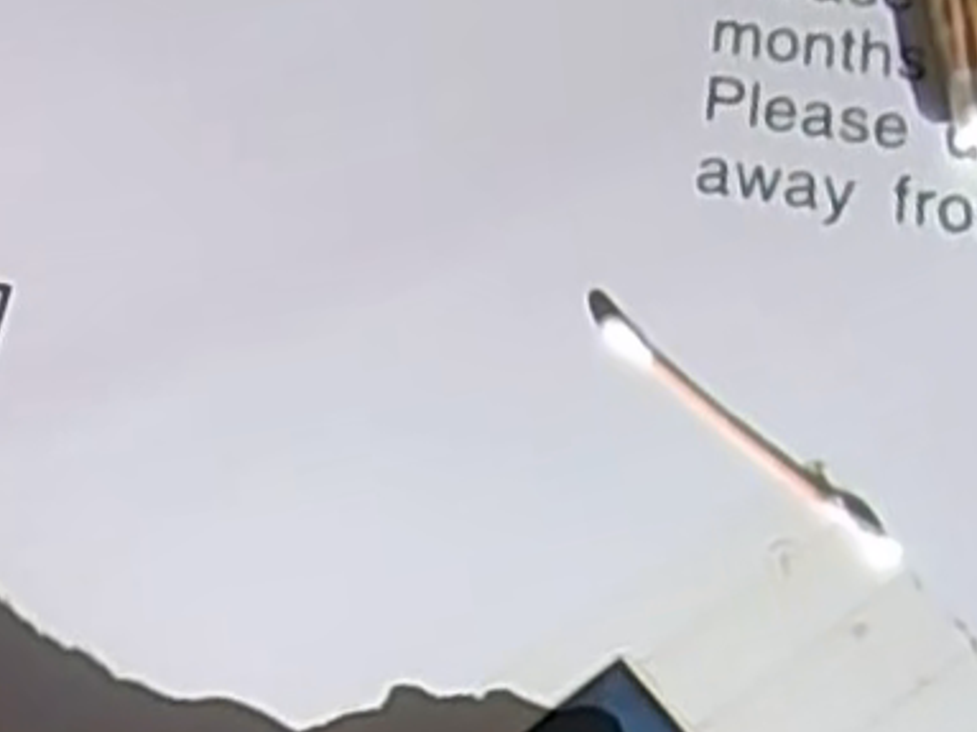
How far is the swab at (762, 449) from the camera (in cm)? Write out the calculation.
Edges: (587, 302), (901, 561)
Physical span ≈ 8.4 cm
Span in pixels = √((901 - 587)² + (561 - 302)²) = 407 px
Focal length ≈ 1570 px
Distance from the camera = focal length · physical span / span in pixels = 1570 · 8.4 / 407 = 32.4 cm
